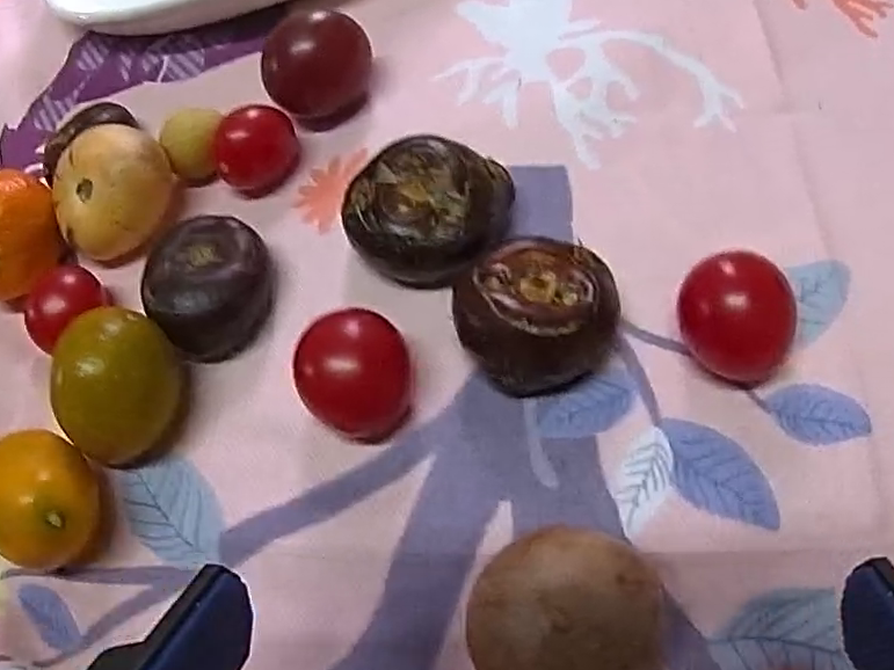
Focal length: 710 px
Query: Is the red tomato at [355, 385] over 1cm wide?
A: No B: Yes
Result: B
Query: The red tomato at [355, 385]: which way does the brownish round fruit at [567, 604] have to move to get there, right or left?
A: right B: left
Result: B
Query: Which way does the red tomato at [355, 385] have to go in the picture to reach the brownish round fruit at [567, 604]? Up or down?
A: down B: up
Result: A
